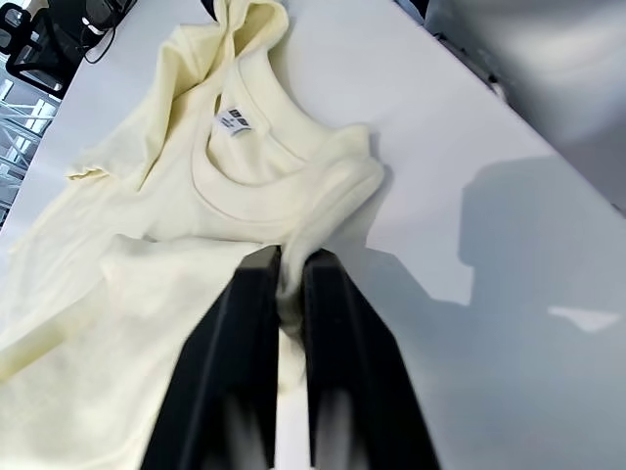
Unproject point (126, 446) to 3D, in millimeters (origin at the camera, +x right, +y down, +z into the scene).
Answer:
(-79, 85, 126)

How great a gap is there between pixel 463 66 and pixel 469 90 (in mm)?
16

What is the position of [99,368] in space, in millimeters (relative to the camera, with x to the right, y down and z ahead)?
(-108, 61, 150)

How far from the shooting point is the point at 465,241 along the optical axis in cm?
8.9

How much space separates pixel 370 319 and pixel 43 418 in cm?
18.8

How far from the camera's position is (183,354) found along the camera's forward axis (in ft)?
0.207

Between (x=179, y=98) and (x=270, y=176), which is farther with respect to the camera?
(x=179, y=98)

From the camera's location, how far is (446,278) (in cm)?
8.8

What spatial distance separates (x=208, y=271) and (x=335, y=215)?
0.068 meters

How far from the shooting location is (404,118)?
112mm

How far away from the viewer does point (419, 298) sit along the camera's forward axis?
8.9 cm

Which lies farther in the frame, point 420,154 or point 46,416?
point 46,416

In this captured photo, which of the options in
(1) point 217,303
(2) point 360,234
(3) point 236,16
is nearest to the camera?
(1) point 217,303

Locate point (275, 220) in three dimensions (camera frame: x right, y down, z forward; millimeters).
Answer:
(-15, -11, 124)

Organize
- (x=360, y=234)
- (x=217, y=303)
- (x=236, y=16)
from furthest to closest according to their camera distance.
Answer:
(x=236, y=16) > (x=360, y=234) > (x=217, y=303)

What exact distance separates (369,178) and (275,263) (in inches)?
1.79

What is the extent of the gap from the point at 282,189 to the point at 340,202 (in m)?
0.039

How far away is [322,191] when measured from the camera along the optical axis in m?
0.106

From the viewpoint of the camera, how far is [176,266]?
143 mm

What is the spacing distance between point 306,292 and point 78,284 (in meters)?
0.240

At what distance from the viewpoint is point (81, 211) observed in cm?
30.3

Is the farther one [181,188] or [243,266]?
[181,188]

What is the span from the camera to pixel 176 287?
5.52 inches
